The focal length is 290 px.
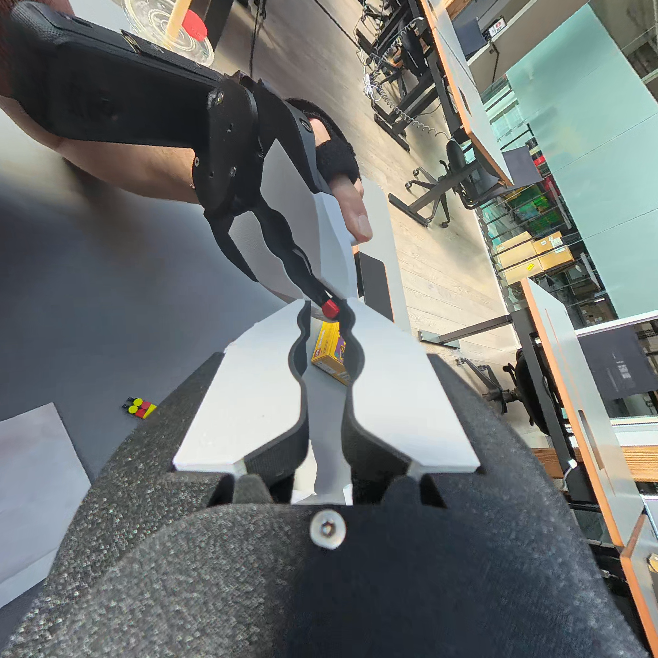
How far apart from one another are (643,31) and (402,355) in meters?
5.449

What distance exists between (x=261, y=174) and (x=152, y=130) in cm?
6.3

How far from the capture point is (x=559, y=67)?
3658 millimetres

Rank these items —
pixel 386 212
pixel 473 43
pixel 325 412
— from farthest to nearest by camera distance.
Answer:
pixel 473 43, pixel 386 212, pixel 325 412

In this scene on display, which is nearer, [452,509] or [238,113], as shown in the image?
[452,509]

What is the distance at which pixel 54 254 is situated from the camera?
30.8 centimetres

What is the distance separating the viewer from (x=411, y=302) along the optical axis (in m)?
2.204

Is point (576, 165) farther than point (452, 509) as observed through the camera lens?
Yes

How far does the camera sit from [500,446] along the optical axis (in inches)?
2.67

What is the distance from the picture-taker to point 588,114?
3363 mm

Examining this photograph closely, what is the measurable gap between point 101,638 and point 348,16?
493.0 cm

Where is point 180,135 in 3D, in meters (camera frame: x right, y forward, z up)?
(-0.090, 0.177, 0.118)

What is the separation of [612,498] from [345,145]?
1828 millimetres

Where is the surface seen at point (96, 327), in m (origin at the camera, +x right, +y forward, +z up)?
(-0.248, 0.314, 0.002)

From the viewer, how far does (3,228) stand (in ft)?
0.947

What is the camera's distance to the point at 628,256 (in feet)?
9.602

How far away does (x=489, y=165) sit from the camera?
2191 mm

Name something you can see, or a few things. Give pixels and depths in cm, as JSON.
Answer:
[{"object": "lidded cup", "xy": [169, 31], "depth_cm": 34.2}, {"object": "white sheet", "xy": [14, 487], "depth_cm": 24.0}]
